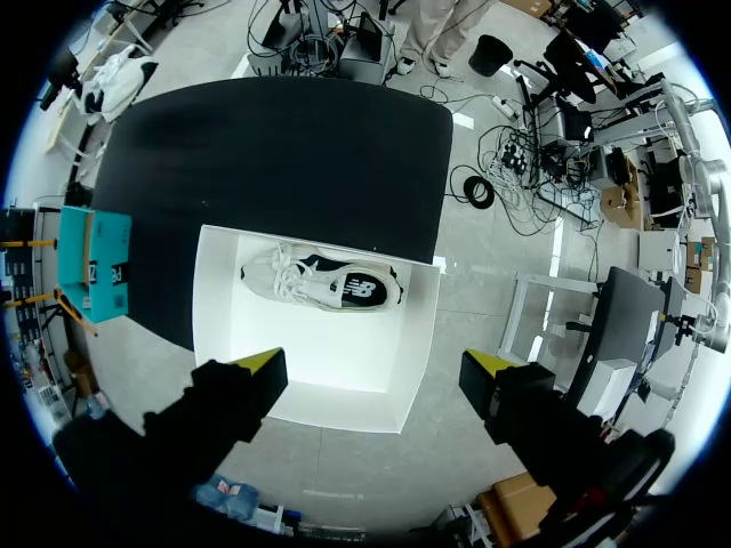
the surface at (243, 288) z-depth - 0.45 m
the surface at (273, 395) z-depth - 0.09 m
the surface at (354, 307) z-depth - 0.39 m
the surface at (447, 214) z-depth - 1.26 m
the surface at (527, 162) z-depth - 1.25 m
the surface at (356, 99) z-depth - 0.44 m
